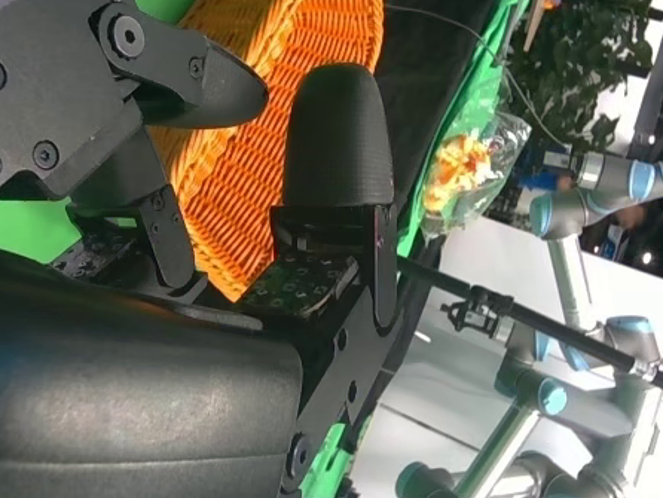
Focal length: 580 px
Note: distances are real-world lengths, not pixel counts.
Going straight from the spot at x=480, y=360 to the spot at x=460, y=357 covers 6 cm.
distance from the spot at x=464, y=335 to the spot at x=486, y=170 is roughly 63 cm
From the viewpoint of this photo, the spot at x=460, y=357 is 164 cm away.
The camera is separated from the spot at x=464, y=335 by 155 cm.
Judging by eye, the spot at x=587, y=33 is 373 cm from the camera.
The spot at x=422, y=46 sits 102 cm from the camera.
